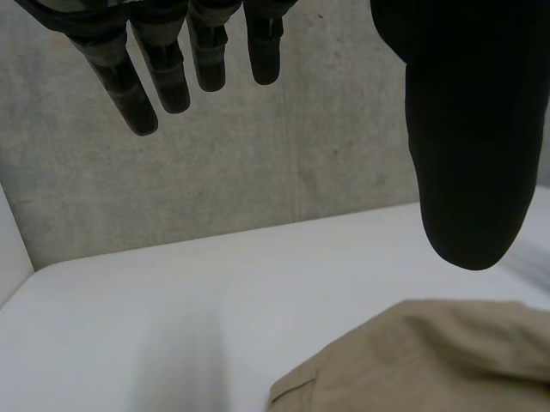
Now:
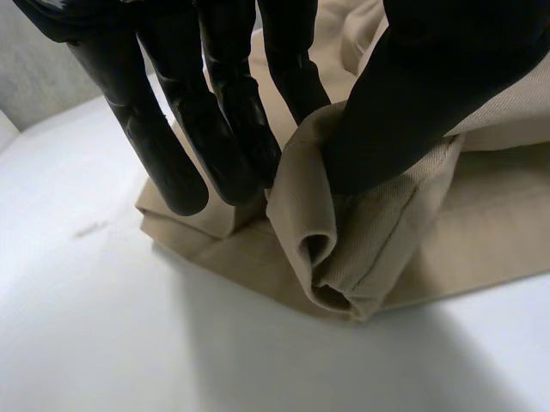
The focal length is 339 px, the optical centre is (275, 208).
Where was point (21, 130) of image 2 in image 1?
[36, 269]
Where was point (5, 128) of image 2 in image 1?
[22, 268]
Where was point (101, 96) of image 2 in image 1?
[128, 252]
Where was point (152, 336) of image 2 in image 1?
out of view
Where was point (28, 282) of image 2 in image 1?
out of view
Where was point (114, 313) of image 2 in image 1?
out of view
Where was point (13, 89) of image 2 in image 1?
[46, 230]
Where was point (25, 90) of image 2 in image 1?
[57, 233]
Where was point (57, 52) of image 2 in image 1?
[101, 208]
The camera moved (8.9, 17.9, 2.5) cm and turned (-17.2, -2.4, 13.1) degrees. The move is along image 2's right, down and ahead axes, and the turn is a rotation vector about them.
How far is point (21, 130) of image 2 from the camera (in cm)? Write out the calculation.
Same point in image 1: (36, 269)
Lens distortion: small
Without the rotation = (36, 269) rotated by (17.2, 2.4, -13.1) degrees = (71, 215)
Parallax in y = 215 - 130 = 85 px
Pixels from centre = 215 - 208 = 7 px
Depth = (focal length × move down - pixels from centre × move ahead) / parallax = (339 × 17.9 - 7 × 2.5) / 85 = (6068.1 - 17.5) / 85 = 6050.6 / 85 = 71.2 cm
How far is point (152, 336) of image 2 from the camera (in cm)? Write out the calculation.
Same point in image 1: out of view, so can't triangulate
Estimated depth ≈ 16.1 cm
